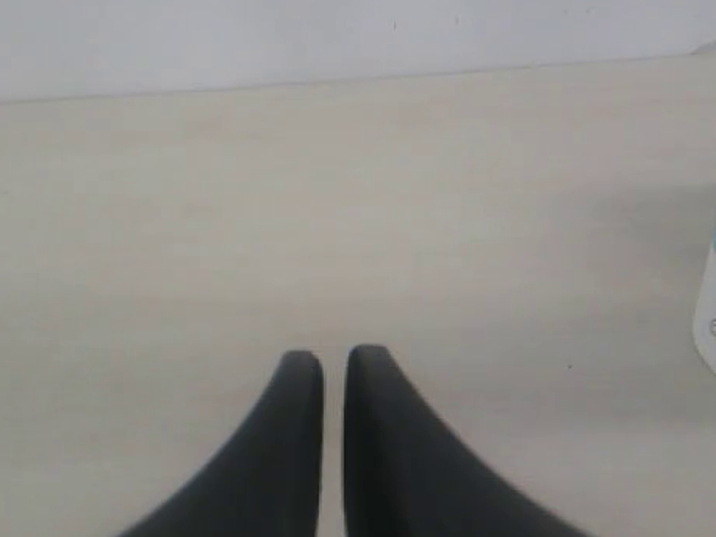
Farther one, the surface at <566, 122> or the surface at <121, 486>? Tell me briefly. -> Looks like the surface at <566, 122>.
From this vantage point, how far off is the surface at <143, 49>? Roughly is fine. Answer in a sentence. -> That's 65 cm.
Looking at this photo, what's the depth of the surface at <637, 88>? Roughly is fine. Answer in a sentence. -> The camera is 64 cm from the surface at <637, 88>.
